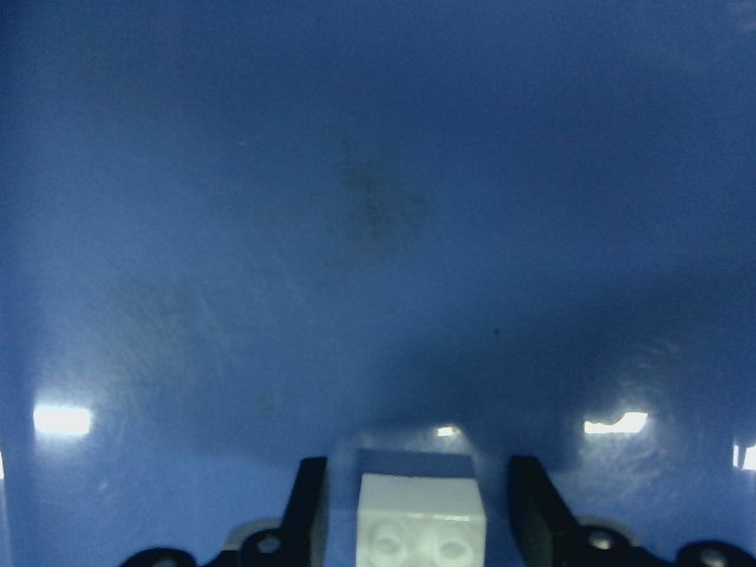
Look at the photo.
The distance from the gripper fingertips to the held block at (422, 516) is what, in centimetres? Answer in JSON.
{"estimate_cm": 2.5}
